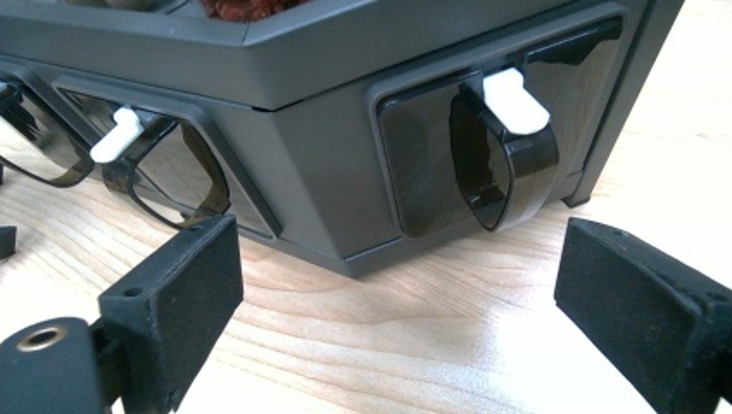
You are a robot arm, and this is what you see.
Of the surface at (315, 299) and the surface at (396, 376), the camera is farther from the surface at (315, 299).
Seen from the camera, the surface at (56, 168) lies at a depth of 308 millimetres.
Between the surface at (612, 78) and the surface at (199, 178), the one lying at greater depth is the surface at (199, 178).
